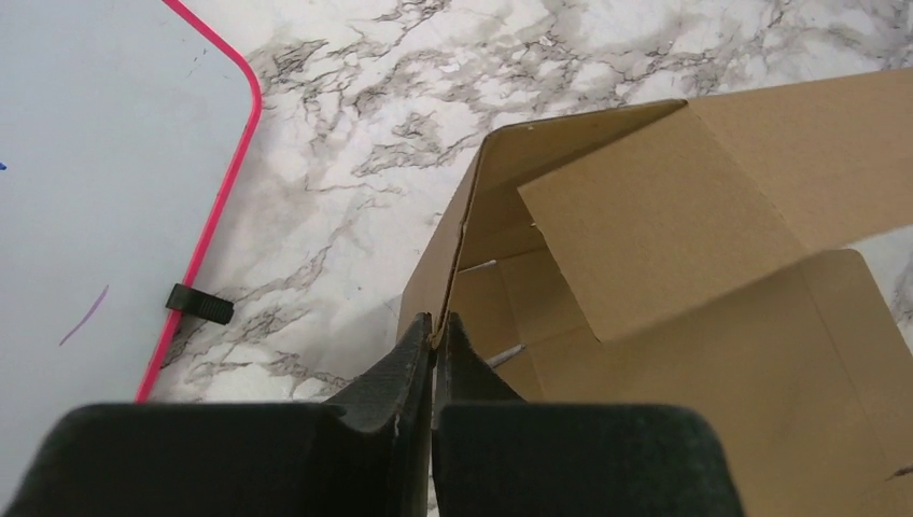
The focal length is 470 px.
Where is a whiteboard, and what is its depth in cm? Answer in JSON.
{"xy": [97, 162], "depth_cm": 20.3}
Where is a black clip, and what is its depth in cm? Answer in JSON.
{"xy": [199, 304], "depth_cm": 23.8}
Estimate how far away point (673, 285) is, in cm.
13.5
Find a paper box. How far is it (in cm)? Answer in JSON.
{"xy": [688, 214], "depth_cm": 14.2}
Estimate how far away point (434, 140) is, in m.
0.326
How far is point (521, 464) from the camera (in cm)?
3.2
